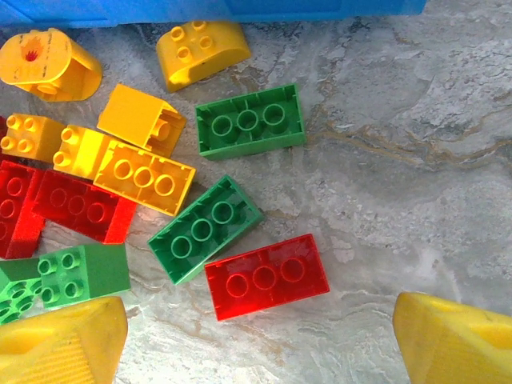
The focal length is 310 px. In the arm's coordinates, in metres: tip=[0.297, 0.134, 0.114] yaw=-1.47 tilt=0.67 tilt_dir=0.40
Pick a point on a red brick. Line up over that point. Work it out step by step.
Red brick: pixel (266, 276)
Spot straight below the gripper: (293, 285)
Gap right in the image: about -0.016 m
Gap up in the image: about 0.005 m
Image right, in the arm's axes = (cos(yaw), sin(yaw)) = (cos(-1.47), sin(-1.47)) = (0.101, -0.995)
Image up, in the arm's axes = (-sin(yaw), cos(yaw)) = (0.995, 0.101)
Move = gap right * image right + gap up * image up = -0.016 * (0.101, -0.995) + 0.005 * (0.995, 0.101) = (0.003, 0.016) m
Goal = tip + move = (0.297, 0.134) + (0.003, 0.016) = (0.300, 0.150) m
Length of the move = sqrt(0.003^2 + 0.016^2) = 0.016 m
Lined up before moving (within 0.02 m)? 0.016 < 0.02, so yes
